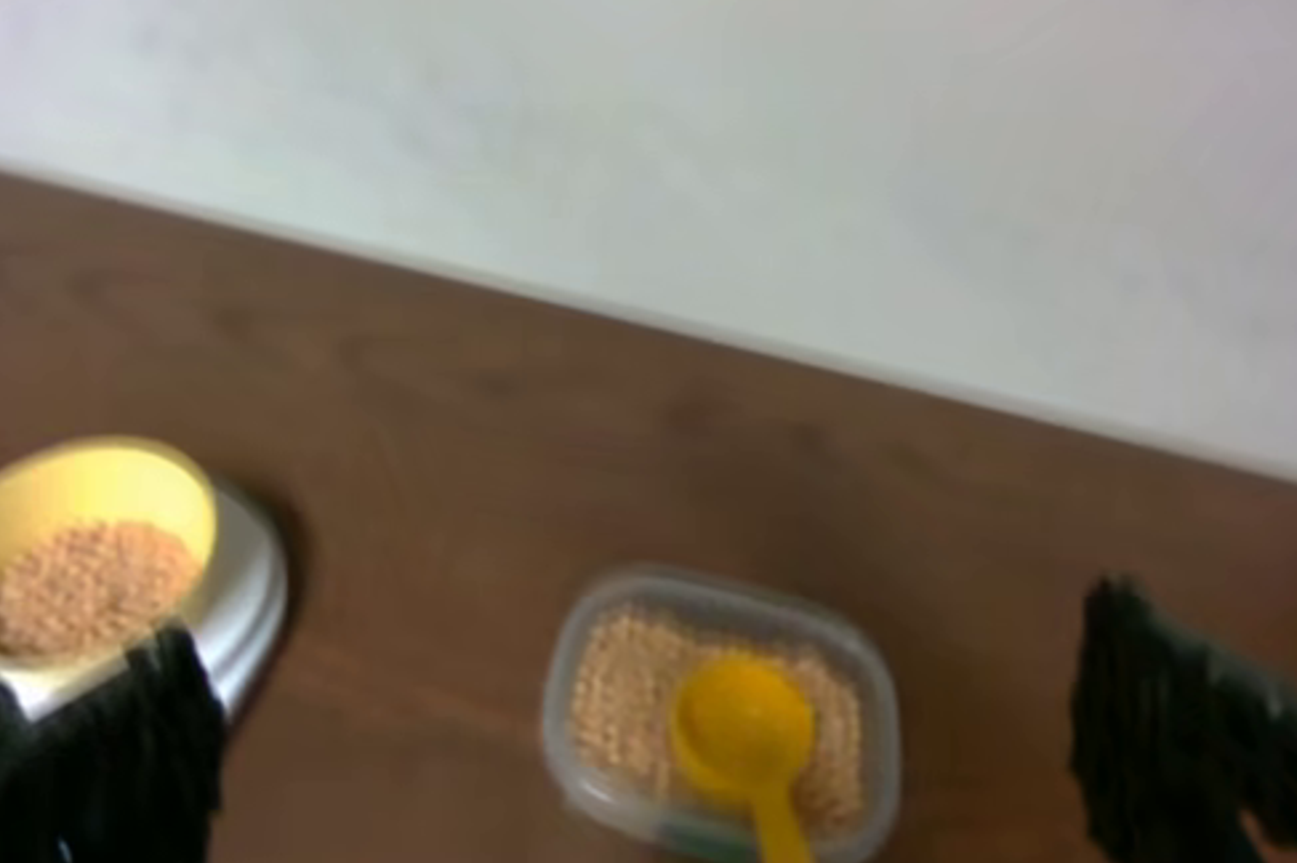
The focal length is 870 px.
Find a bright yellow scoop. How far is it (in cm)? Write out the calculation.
Location: (744, 712)
Edges: (677, 764), (805, 764)
Apparent size = 805 - 677 = 128 px
True size ≈ 5.6 cm
Distance = focal length × true size / apparent size = 870 × 5.6 / 128 = 38.1 cm
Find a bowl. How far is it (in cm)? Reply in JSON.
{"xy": [105, 478], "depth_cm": 42.9}
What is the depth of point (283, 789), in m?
0.403
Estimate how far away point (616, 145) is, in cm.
58.6
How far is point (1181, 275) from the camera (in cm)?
58.3
